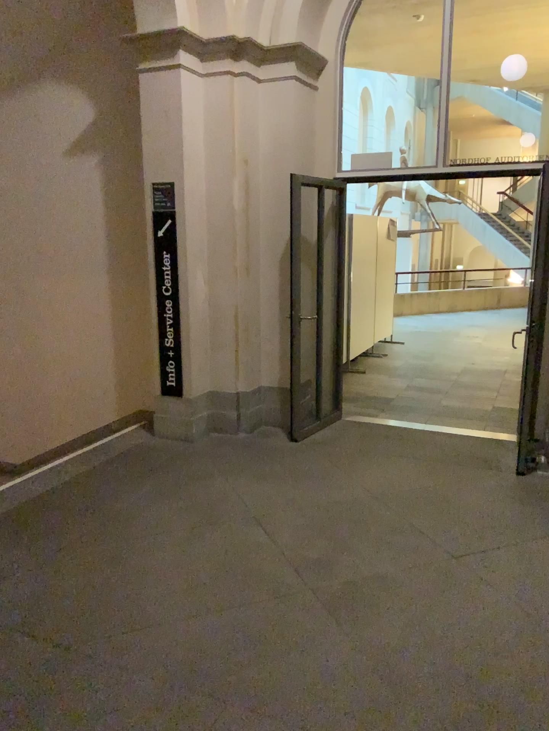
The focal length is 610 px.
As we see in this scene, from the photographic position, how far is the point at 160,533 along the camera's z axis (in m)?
3.47

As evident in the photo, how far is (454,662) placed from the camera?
2.43 meters

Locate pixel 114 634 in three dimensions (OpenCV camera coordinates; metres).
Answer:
(-0.69, 1.15, 2.60)

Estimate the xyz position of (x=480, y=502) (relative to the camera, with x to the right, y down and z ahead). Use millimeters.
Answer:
(1293, 881, 3850)

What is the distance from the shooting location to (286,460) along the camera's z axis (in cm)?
461

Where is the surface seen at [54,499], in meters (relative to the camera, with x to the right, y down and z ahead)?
(-1.42, 0.88, 3.92)

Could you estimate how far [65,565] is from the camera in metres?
3.13

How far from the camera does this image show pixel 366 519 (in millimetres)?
3643

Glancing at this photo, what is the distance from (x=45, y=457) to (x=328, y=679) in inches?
122

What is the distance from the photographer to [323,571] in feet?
10.1

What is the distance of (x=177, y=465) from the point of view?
4.51 meters

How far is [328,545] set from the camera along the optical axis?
11.0ft

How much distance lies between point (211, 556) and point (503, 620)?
1452 mm

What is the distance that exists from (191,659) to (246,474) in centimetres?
195

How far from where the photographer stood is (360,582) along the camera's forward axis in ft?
9.80

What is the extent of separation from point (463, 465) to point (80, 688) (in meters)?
3.05

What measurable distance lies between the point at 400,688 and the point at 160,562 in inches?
54.8
